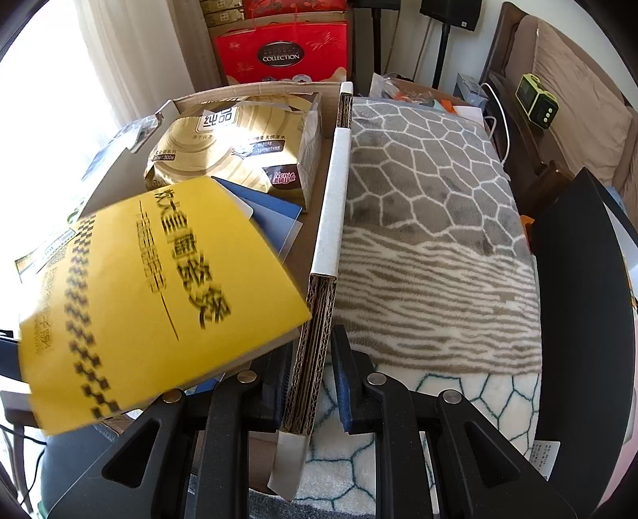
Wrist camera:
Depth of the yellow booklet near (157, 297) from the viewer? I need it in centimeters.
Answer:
About 8.1cm.
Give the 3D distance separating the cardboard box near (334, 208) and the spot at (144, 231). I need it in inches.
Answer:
About 3.6in.
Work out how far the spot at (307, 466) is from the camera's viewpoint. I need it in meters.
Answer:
About 0.099m.
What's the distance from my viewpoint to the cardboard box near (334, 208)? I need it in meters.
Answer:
About 0.100m.
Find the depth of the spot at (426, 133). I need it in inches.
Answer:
About 8.9in.
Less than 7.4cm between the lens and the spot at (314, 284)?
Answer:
No.
